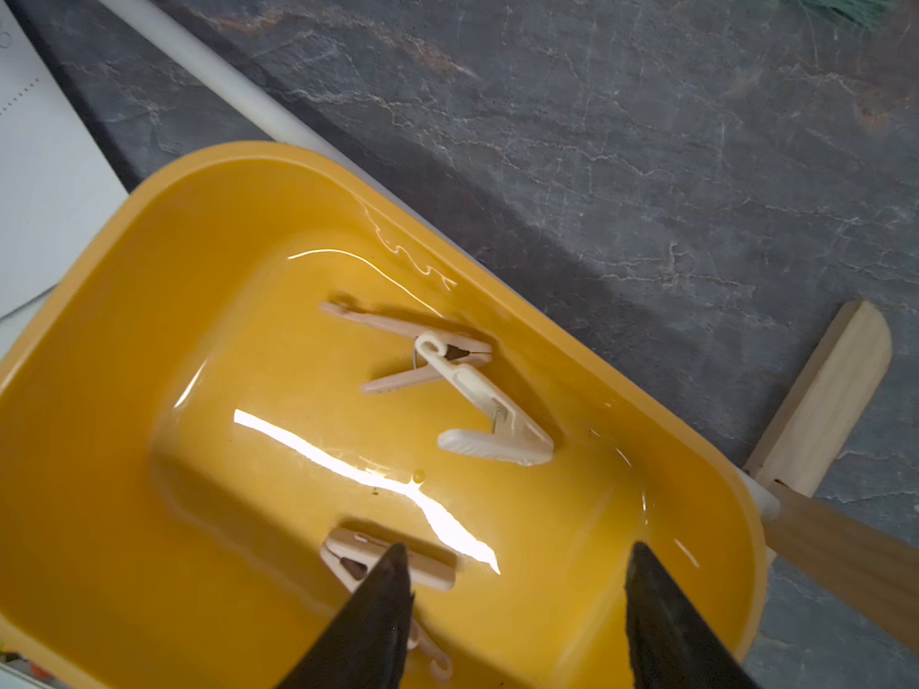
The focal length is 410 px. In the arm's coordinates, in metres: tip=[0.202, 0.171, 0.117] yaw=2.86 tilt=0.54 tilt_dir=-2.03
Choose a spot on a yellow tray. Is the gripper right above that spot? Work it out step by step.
Yellow tray: pixel (84, 265)
Spot straight below the gripper: (493, 466)
Error right in the picture ≈ -0.128 m
Error up in the picture ≈ 0.070 m
Picture right, in the arm's axes = (cos(yaw), sin(yaw)) = (cos(2.86), sin(2.86)) = (-0.961, 0.278)
Picture up, in the arm's axes = (-sin(yaw), cos(yaw)) = (-0.278, -0.961)
Move = error right × picture right + error up × picture up = -0.128 × (-0.961, 0.278) + 0.070 × (-0.278, -0.961) = (0.104, -0.103) m
Goal = tip + move = (0.202, 0.171) + (0.104, -0.103) = (0.306, 0.068) m
Length of the move = √(0.104² + (-0.103)²) = 0.146 m
Lined up (within 0.02 m)? 0.146 ≥ 0.02, so no
